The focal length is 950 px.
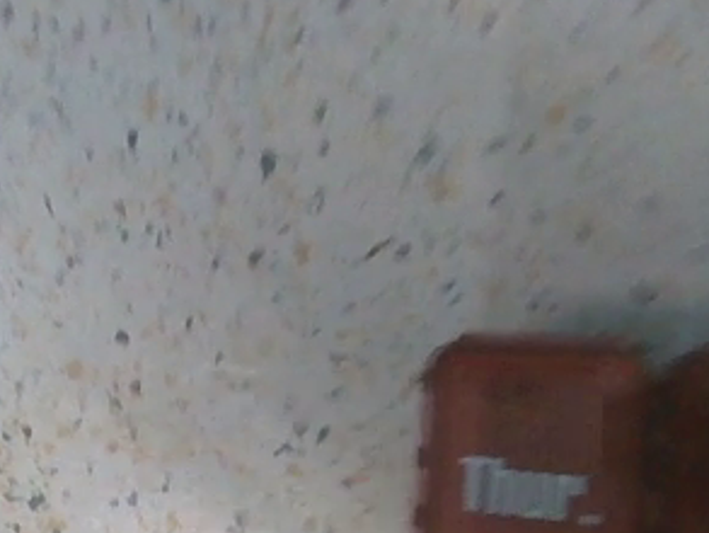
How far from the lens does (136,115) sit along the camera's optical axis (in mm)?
173

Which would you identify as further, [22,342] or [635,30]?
[22,342]

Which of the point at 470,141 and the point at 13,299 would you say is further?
the point at 13,299

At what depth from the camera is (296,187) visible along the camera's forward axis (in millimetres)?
160

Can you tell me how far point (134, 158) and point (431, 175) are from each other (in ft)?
0.18

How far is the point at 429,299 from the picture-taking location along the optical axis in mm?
149

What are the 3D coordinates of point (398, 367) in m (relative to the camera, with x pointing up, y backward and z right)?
(-0.016, -0.149, 0.007)

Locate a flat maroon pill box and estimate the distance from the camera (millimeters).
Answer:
(676, 512), 115 millimeters

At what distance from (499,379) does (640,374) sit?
1.7 cm

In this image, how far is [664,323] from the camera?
13.8 centimetres

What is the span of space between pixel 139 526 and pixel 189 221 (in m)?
0.05

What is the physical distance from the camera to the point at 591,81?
0.15 m

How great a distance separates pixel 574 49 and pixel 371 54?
1.25 inches

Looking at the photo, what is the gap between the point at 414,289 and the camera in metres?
0.15

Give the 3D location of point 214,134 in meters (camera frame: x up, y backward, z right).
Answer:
(0.023, -0.167, -0.025)

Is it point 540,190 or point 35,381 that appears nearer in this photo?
point 540,190

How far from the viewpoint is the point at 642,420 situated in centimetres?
11.8

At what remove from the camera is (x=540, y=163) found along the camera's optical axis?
147 mm
